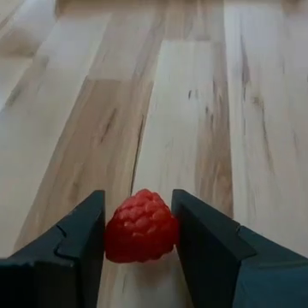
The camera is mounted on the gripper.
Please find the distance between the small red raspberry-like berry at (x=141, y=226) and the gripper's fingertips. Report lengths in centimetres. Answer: 1.9 cm
